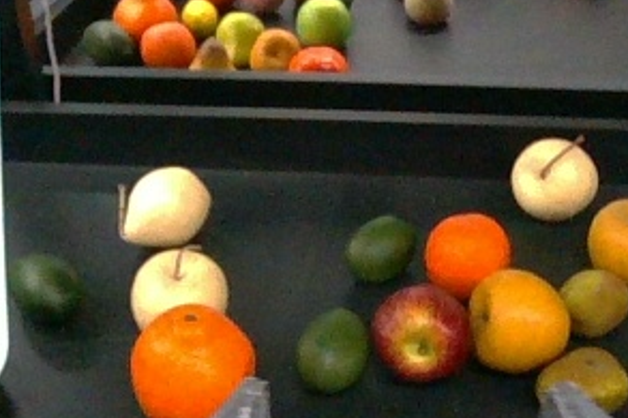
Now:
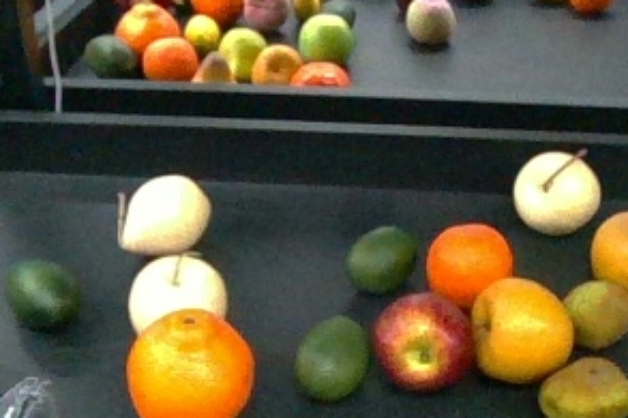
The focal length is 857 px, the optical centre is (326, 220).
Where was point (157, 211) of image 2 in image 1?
[157, 204]
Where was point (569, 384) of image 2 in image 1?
[565, 375]
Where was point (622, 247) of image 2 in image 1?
[619, 235]
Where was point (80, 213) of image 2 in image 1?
[80, 204]
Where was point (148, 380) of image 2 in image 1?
[152, 376]
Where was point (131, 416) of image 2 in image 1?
[136, 411]
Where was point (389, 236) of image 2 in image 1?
[388, 226]
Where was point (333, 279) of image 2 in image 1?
[332, 269]
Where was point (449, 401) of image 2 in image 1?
[447, 392]
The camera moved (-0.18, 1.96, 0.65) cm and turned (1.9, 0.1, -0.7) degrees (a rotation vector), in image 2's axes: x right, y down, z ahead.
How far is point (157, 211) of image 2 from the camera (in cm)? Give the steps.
Match in image 1: (157, 204)
Lens distortion: small
Without the rotation = (157, 204) rotated by (-1.9, -0.1, 0.7) degrees = (155, 230)
Shift in y = 230 - 211 = 19 px
Pixels from centre = 230 - 220 = 10 px
Depth = (focal length · move down - pixels from centre · move ahead) / shift = (857 · 1.96 - 10 · 0.65) / 19 = (1679.72 - 6.5) / 19 = 1673.22 / 19 = 88.1 cm
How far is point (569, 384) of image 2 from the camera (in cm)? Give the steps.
Match in image 1: (565, 375)
Lens distortion: small
Without the rotation = (565, 375) rotated by (-1.9, -0.1, 0.7) degrees = (563, 407)
Shift in y = 407 - 384 = 23 px
Pixels from centre = 407 - 220 = 187 px
Depth = (focal length · move down - pixels from centre · move ahead) / shift = (857 · 1.96 - 187 · 0.65) / 23 = (1679.72 - 121.55) / 23 = 1558.17 / 23 = 67.7 cm
